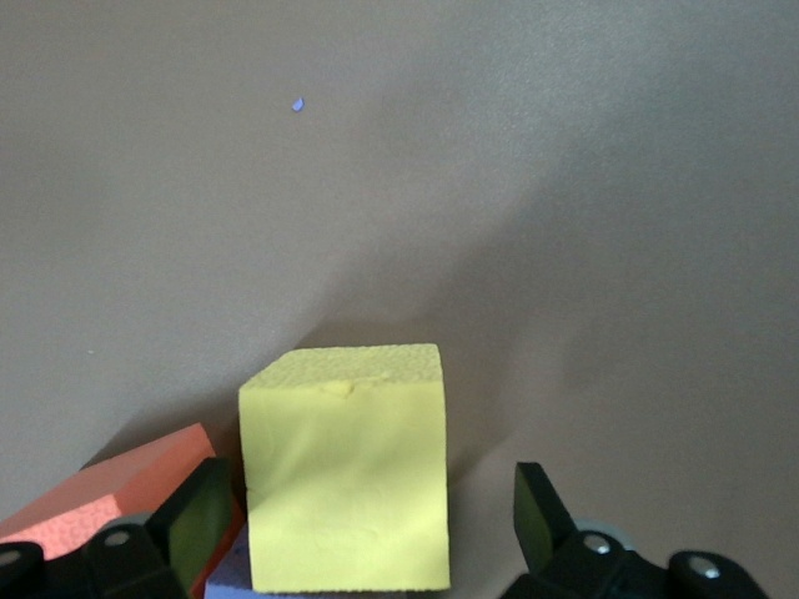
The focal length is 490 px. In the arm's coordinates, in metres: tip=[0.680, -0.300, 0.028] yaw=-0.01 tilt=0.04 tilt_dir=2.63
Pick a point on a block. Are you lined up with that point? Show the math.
Block: pixel (345, 427)
Going straight down, the gripper lands at: (373, 487)
Offset right in the image ≈ -0.004 m
Offset up in the image ≈ 0.029 m
Image right, in the arm's axes = (cos(yaw), sin(yaw)) = (cos(-0.01), sin(-0.01)) = (1.000, -0.010)
Image up, in the arm's axes = (-sin(yaw), cos(yaw)) = (0.010, 1.000)
Move = offset right * image right + offset up * image up = -0.004 * (1.000, -0.010) + 0.029 * (0.010, 1.000) = (-0.004, 0.029) m
Target = tip + move = (0.680, -0.300) + (-0.004, 0.029) = (0.676, -0.271) m
Distance to move = sqrt((-0.004)^2 + 0.029^2) = 0.029 m
Lined up (within 0.02 m)? 0.029 >= 0.02, so no
